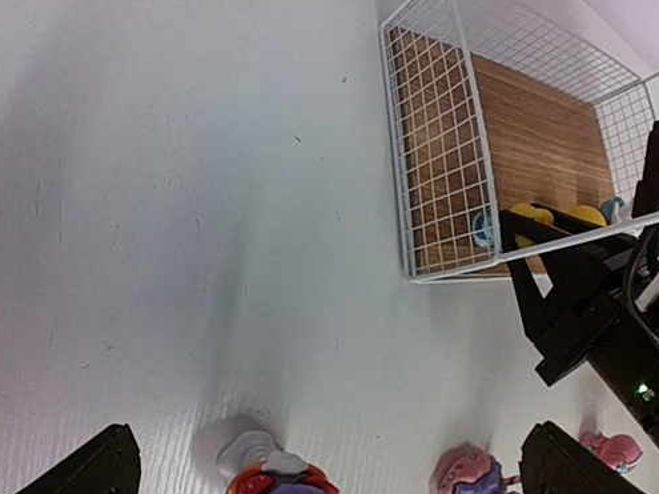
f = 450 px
Operator: How far away does the spot at pixel (115, 405) sit from the point where this was shot? Use centimeters. Use a full sentence.
Robot: As far as I can tell, the spot at pixel (115, 405) is 20.2 centimeters from the camera.
Operator: Ranking the spot at pixel (527, 485) and the spot at pixel (31, 21) by distance from the camera, which comes out farther? Use a full sentence.
Robot: Ranking the spot at pixel (527, 485) and the spot at pixel (31, 21) by depth, the farther comes out as the spot at pixel (31, 21).
Operator: distance the spot at pixel (31, 21) and the spot at pixel (115, 405)
Use centimeters. Use a full sentence.
Robot: The actual distance between the spot at pixel (31, 21) and the spot at pixel (115, 405) is close to 22.5 centimeters.
Operator: If I drew a straight line from the spot at pixel (217, 328) to the spot at pixel (304, 397), how long would it be? Use centimeters. Use a full sentence.
Robot: The spot at pixel (217, 328) and the spot at pixel (304, 397) sit about 6.3 centimeters from each other.
Operator: So how far away from us is the spot at pixel (4, 39) in this picture? Use centimeters. Use a full sentence.
Robot: The spot at pixel (4, 39) appears at a camera distance of 19.8 centimeters.
Operator: depth from camera for the spot at pixel (217, 328)
Use centimeters. Use a full sentence.
Robot: In camera coordinates, the spot at pixel (217, 328) has a depth of 23.4 centimeters.
Operator: In this picture, how far from the camera is the spot at pixel (238, 23)? Use centimeters. Use a full sentence.
Robot: In camera coordinates, the spot at pixel (238, 23) has a depth of 27.0 centimeters.
